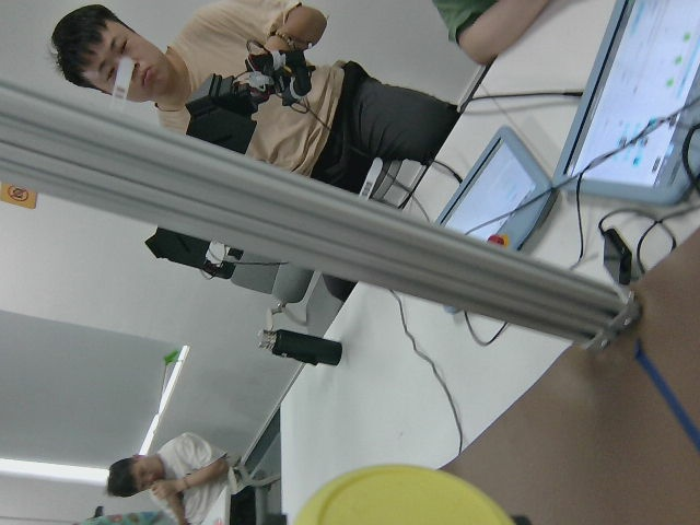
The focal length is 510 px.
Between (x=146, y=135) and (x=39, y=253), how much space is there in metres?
2.70

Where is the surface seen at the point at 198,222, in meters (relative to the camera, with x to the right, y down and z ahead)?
(-0.109, -0.027, 0.360)

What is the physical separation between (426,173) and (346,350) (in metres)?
0.49

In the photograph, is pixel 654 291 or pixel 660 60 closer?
pixel 654 291

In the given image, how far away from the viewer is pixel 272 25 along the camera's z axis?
4.362 ft

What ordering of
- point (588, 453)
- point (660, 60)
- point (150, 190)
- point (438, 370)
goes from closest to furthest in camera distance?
point (150, 190) < point (588, 453) < point (660, 60) < point (438, 370)

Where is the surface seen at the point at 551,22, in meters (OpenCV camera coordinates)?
(0.375, -0.446, 0.944)

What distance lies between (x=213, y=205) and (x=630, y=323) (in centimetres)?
41.8

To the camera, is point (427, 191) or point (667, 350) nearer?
point (667, 350)

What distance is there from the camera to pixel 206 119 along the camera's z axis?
3.115 feet

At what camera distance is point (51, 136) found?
0.31 m

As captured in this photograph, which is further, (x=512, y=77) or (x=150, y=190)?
(x=512, y=77)

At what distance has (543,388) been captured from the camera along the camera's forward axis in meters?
0.58

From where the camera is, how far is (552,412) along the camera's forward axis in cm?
55.6

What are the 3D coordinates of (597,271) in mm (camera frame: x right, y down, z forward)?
(331, 15, 680)

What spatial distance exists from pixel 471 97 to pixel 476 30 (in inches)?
5.71

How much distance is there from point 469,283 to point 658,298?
7.85 inches

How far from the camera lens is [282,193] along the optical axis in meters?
0.36

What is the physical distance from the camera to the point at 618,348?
1.668 feet

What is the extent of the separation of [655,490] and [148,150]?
0.49 meters

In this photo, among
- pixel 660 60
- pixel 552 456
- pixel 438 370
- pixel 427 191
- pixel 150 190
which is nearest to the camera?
pixel 150 190

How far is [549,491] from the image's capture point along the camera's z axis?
1.742 ft

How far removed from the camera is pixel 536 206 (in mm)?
794
